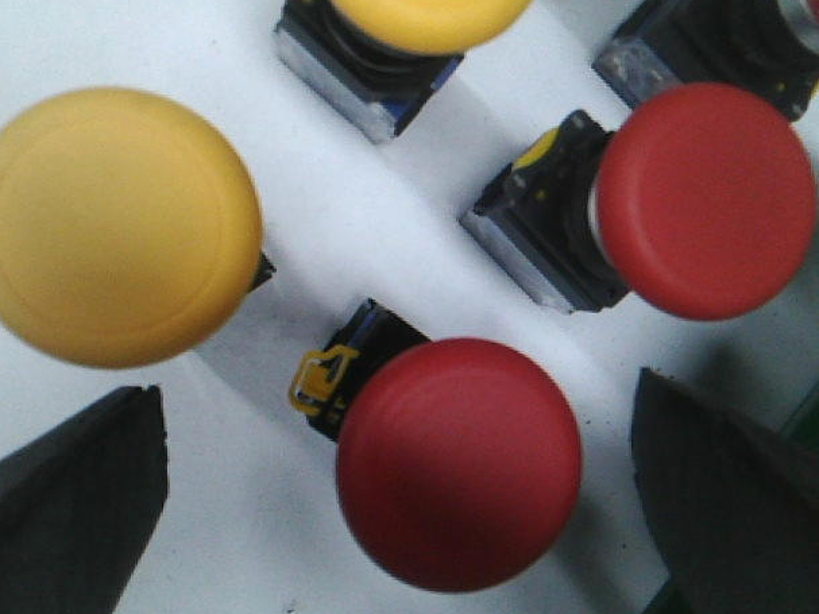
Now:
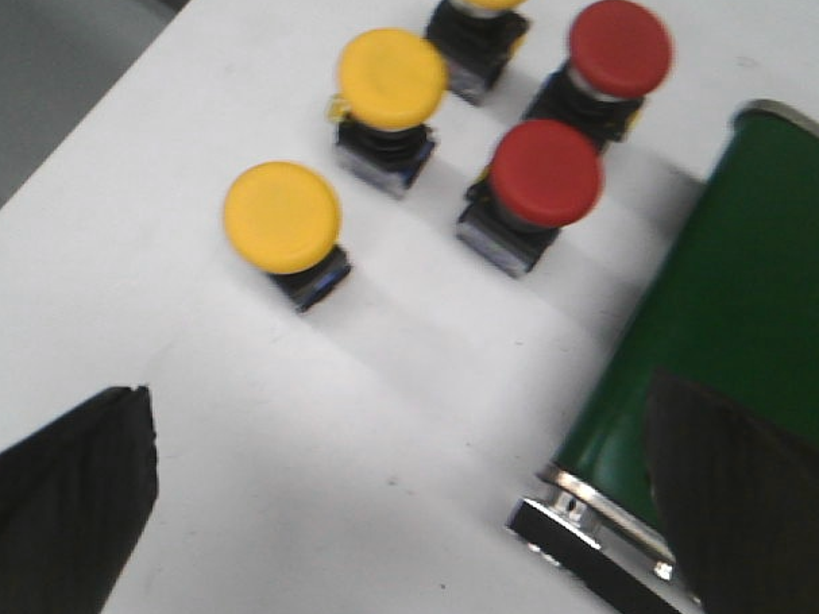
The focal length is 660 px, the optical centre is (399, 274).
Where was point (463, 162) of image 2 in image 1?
[497, 91]
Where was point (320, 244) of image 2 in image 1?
[205, 315]
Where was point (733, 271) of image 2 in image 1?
out of view
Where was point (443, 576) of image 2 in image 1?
out of view
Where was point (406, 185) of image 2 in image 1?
[396, 128]
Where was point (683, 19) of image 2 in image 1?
out of view
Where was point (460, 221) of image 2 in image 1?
[481, 214]
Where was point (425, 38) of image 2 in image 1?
out of view
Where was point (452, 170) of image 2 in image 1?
[476, 105]
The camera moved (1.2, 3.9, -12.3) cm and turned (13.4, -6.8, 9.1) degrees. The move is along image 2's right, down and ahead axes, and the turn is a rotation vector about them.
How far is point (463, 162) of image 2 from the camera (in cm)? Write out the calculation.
Same point in image 1: (497, 91)
Lens distortion: small
Corrected for the turn = (497, 91) rotated by (-13.4, 6.8, -9.1) degrees = (555, 228)
Parallax in x = 555 - 463 = 92 px
Pixels from centre = 555 - 399 = 156 px
Depth = (focal length * move right - pixels from centre * move ahead) / parallax = (660 * 1.2 - 156 * (-12.3)) / 92 = (792 - (-1918.8)) / 92 = 2710.8 / 92 = 29.5 cm
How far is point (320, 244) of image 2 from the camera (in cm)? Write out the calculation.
Same point in image 1: (205, 315)
Lens distortion: small
Corrected for the turn = (205, 315) rotated by (-13.4, 6.8, -9.1) degrees = (302, 497)
Parallax in y = 497 - 244 = 253 px
Pixels from centre = 497 - 274 = 223 px
Depth = (focal length * move down - pixels from centre * move ahead) / parallax = (660 * 3.9 - 223 * (-12.3)) / 253 = (2574 - (-2742.9)) / 253 = 5316.9 / 253 = 21.0 cm
